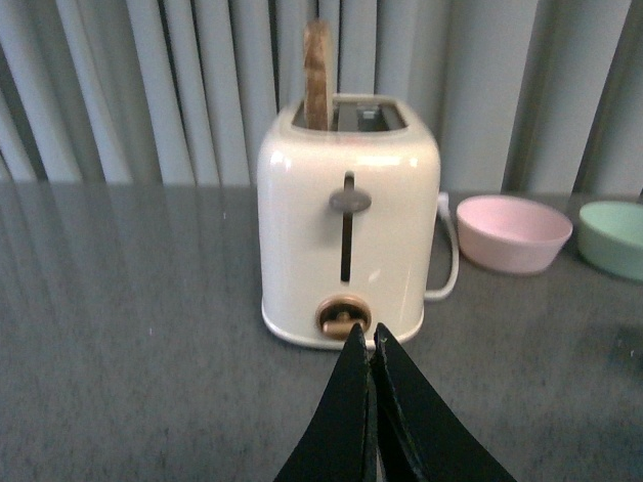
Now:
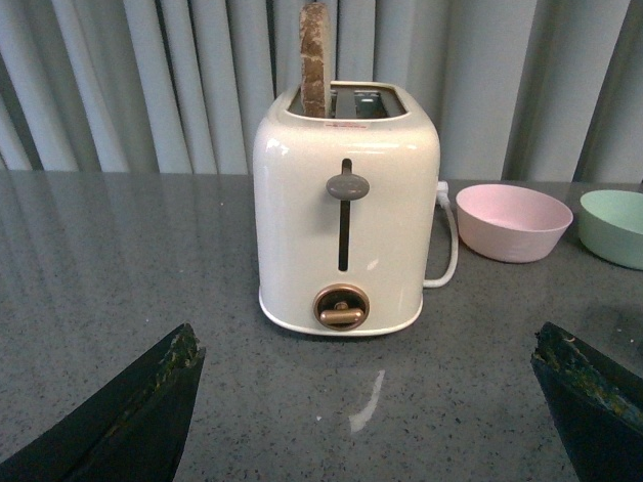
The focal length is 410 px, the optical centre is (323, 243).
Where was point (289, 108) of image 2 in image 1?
[292, 121]
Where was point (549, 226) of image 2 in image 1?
[549, 238]
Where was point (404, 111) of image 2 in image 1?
[405, 124]
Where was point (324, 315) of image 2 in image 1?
[326, 326]
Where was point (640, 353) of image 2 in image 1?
[640, 365]
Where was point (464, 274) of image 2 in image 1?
[465, 286]
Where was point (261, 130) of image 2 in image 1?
[265, 143]
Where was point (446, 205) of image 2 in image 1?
[447, 216]
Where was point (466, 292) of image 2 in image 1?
[467, 303]
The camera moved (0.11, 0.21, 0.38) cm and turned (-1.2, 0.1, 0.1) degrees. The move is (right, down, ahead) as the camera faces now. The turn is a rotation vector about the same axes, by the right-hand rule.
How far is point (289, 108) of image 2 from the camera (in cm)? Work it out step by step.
In image 1: (292, 121)
Lens distortion: small
Without the rotation = (292, 121) rotated by (1.2, -0.1, -0.1) degrees = (291, 112)
Parallax in y = 112 − 108 = 4 px, too small to triangulate
Depth ≈ 29.3 cm
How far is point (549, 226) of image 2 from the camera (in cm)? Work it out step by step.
In image 1: (549, 238)
Lens distortion: small
Without the rotation = (549, 238) rotated by (1.2, -0.1, -0.1) degrees = (548, 229)
Parallax in y = 229 − 226 = 3 px, too small to triangulate
Depth ≈ 43.1 cm
